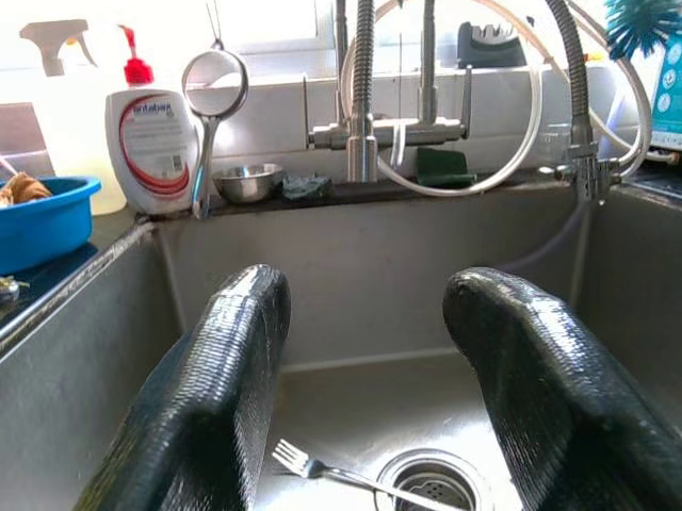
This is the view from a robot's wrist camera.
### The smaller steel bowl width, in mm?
72 mm

